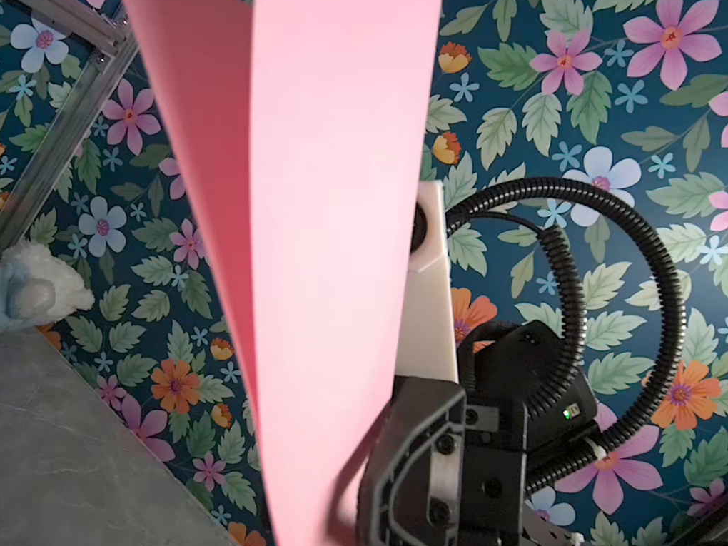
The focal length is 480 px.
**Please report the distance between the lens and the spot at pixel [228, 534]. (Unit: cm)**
The z-distance from the camera to the spot at pixel [228, 534] is 68.3 cm.

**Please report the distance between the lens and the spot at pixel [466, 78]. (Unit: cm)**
The z-distance from the camera to the spot at pixel [466, 78] is 64.9 cm.

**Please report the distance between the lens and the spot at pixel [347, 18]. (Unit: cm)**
The z-distance from the camera to the spot at pixel [347, 18] is 7.5 cm.

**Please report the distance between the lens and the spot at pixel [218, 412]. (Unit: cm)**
The z-distance from the camera to the spot at pixel [218, 412] is 73.6 cm.

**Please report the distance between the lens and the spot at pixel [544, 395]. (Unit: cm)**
The z-distance from the camera to the spot at pixel [544, 395] is 22.5 cm.

